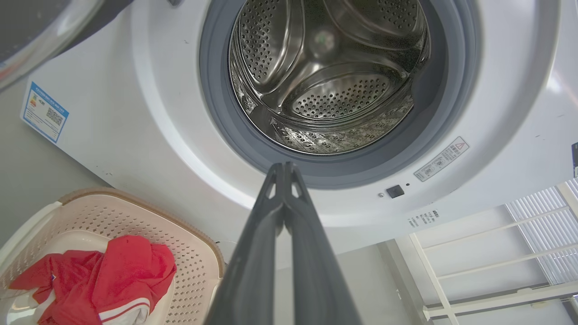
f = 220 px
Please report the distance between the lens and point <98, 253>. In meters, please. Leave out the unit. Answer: 0.378
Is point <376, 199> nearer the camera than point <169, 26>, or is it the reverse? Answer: point <169, 26>
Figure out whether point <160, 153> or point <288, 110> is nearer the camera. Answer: point <160, 153>
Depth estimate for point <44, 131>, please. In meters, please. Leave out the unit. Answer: 0.393
